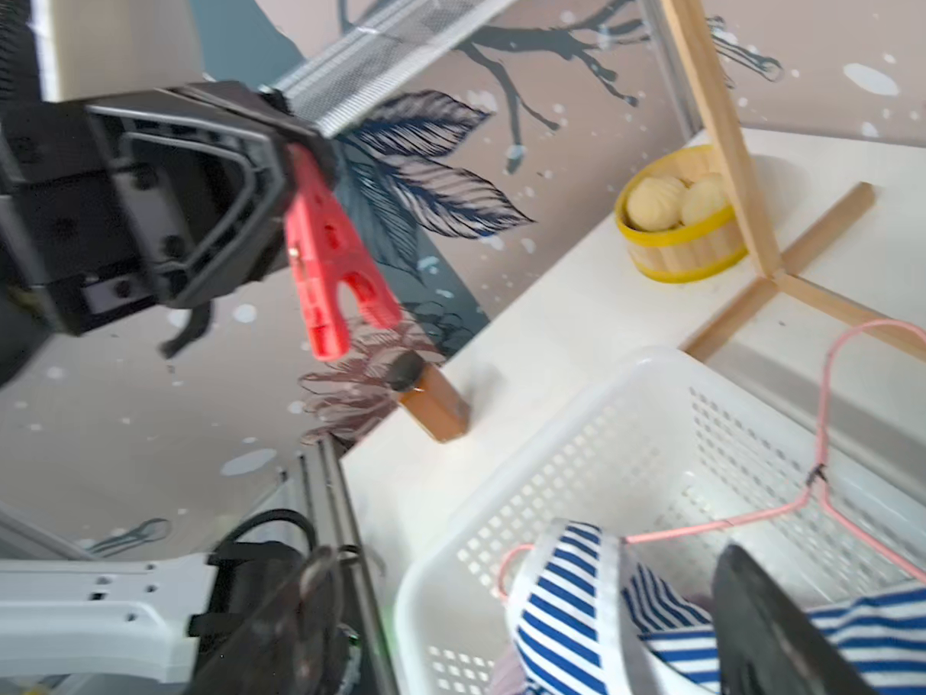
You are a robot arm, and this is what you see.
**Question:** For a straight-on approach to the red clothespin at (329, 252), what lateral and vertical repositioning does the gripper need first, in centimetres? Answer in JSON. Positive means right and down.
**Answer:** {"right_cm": -5.4, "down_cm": -3.1}

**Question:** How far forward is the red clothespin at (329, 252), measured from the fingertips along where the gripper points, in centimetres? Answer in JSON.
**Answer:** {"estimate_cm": 6.5}

